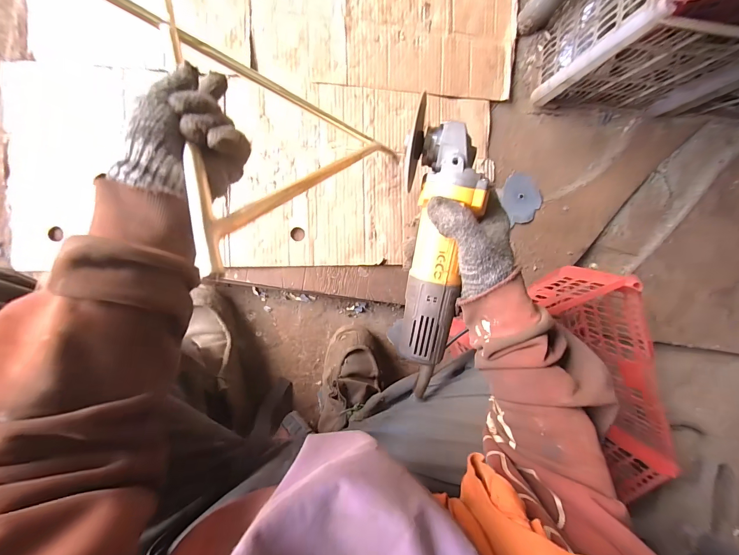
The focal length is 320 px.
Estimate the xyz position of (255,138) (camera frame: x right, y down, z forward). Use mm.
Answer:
(-199, -242, 557)

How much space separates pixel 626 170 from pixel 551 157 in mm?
168

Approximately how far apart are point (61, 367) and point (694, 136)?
1.061 meters

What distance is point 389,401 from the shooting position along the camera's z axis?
529 mm

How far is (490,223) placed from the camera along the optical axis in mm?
332

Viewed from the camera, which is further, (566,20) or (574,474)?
(566,20)

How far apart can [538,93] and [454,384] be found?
574 millimetres

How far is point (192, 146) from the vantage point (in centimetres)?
27.7

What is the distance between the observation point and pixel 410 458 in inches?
15.93

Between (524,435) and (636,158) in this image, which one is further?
(636,158)

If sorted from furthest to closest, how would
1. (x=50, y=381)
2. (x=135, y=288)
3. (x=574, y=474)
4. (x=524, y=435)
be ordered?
(x=524, y=435)
(x=574, y=474)
(x=135, y=288)
(x=50, y=381)

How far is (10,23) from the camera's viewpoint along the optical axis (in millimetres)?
506

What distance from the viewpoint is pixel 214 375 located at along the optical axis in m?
0.526

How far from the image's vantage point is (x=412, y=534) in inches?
6.43

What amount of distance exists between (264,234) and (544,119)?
607 millimetres

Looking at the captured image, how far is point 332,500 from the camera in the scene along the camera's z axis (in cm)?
17.7

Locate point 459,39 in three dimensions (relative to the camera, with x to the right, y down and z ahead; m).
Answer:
(0.171, -0.450, 0.603)

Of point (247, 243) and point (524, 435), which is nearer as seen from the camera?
point (524, 435)

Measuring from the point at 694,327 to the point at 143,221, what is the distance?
1051 mm

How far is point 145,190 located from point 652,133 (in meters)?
0.908

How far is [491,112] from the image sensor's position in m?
0.639

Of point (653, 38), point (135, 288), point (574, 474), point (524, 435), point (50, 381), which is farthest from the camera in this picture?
point (653, 38)

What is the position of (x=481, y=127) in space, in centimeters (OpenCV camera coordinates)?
(22.1, -29.6, 62.9)
